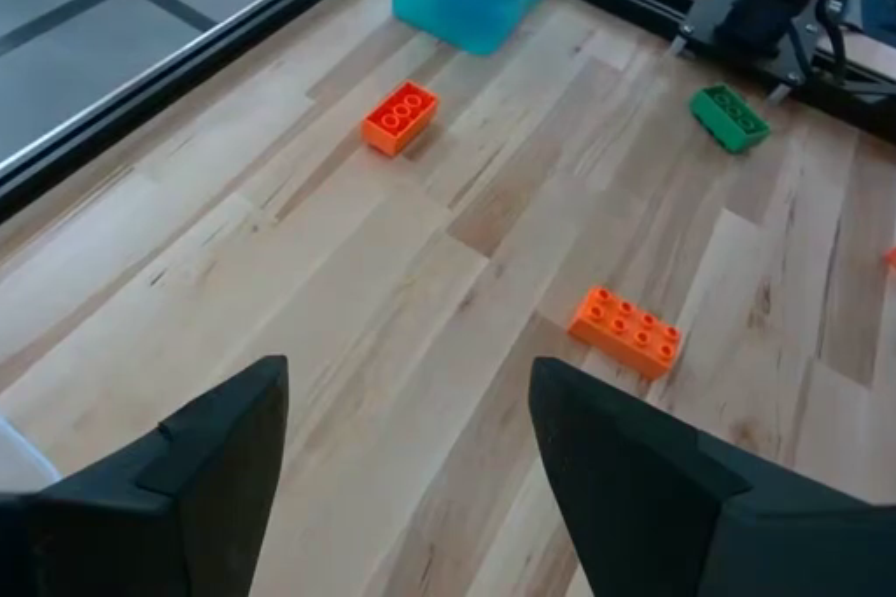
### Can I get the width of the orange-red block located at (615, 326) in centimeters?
Something like 3.5 centimeters.

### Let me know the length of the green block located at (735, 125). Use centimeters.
I'd say 6.5 centimeters.

